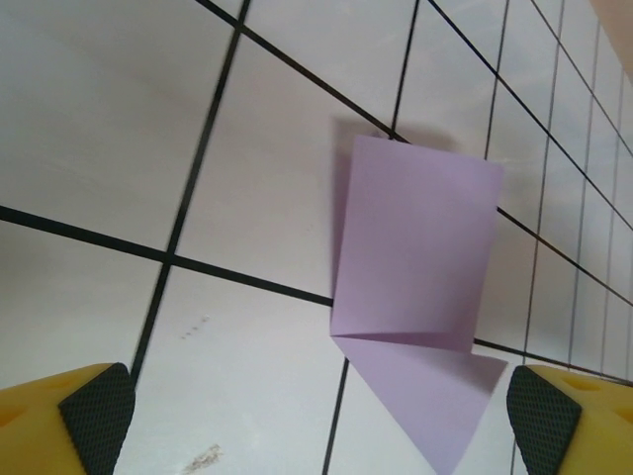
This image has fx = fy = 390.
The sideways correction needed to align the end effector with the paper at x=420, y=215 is 0.06 meters to the right.
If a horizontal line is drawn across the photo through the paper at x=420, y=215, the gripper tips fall below it.
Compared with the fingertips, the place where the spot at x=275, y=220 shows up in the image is higher.
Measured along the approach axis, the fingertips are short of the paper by 0.15 meters.
